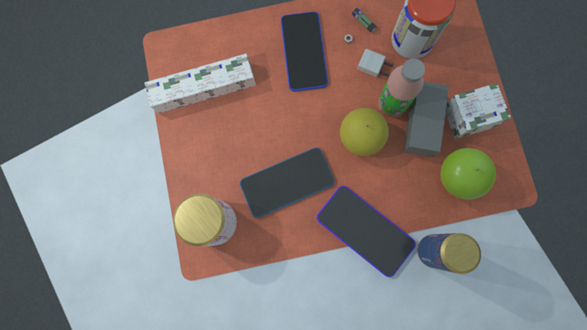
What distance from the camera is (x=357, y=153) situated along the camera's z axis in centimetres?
69.3

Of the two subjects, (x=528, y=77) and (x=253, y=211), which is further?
(x=528, y=77)

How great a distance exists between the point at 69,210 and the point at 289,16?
503 millimetres

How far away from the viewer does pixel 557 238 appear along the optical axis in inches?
63.15

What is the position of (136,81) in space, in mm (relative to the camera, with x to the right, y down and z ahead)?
(-633, -337, 1767)

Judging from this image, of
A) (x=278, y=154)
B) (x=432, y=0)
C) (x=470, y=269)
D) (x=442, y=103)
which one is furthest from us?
(x=278, y=154)

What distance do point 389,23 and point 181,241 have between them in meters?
0.52

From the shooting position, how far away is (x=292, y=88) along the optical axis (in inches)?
29.50

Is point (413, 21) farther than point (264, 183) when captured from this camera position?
No

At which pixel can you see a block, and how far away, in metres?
[426, 120], 0.690 metres

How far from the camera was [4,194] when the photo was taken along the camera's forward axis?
1.71 m

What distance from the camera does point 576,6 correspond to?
175.5cm

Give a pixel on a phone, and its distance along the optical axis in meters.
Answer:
[366,231], 0.704 meters

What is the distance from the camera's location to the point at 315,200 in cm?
72.3

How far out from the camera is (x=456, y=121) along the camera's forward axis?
705 mm

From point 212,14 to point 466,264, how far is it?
1.55m

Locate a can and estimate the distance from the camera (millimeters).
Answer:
[450,252], 573 millimeters

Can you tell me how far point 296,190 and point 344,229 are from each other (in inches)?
3.92

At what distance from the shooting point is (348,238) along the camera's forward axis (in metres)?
0.70

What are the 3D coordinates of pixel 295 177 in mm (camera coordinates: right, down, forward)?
(4, 21, 723)

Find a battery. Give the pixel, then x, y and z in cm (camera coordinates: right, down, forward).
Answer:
(364,20), at (12.3, -25.1, 76.0)
